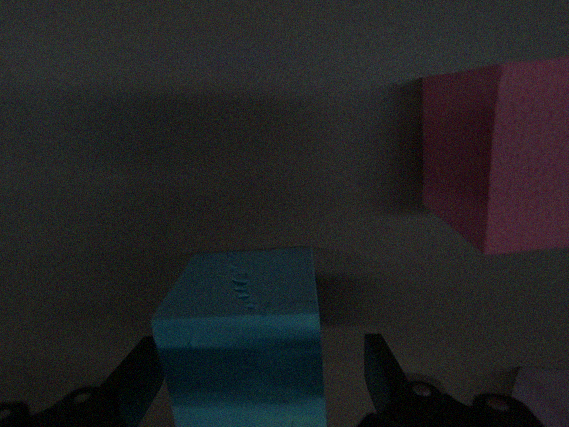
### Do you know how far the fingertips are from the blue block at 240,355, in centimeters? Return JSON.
{"estimate_cm": 4.1}

